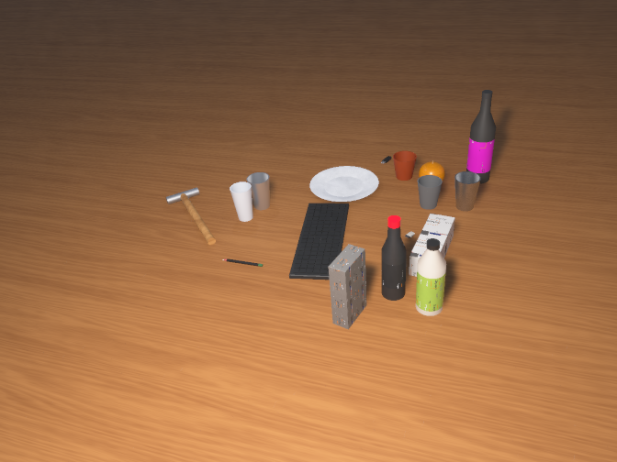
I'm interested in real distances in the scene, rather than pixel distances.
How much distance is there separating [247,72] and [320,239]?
157.3 centimetres

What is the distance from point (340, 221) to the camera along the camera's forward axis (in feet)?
5.343

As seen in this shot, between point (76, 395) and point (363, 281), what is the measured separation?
27.47 inches

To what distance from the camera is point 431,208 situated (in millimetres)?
1667

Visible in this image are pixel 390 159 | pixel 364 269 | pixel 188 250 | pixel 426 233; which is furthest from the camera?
pixel 390 159

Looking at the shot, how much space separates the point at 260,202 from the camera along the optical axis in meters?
1.724

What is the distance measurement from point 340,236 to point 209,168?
68.6cm

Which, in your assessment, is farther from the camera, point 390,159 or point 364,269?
point 390,159

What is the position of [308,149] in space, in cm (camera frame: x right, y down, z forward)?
(-0.2, -31.2, 206.3)

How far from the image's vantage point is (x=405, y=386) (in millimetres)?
1143

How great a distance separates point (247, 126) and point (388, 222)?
1.214m

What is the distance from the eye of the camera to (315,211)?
1.684 metres

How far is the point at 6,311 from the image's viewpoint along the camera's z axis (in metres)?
1.447

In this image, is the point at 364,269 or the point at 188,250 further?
the point at 188,250

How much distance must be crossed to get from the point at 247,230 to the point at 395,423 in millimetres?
789

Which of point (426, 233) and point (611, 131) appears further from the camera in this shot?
point (611, 131)

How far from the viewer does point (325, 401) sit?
44.41 inches

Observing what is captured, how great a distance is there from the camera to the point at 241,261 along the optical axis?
5.000ft

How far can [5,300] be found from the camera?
1485 mm

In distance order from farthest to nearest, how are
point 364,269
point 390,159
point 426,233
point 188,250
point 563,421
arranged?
point 390,159
point 188,250
point 426,233
point 364,269
point 563,421

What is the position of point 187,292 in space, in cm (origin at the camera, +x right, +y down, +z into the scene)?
(-32.5, 16.7, 144.6)

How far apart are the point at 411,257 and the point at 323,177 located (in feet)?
1.892

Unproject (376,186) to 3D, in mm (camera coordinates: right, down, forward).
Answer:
(226, -147, 1773)
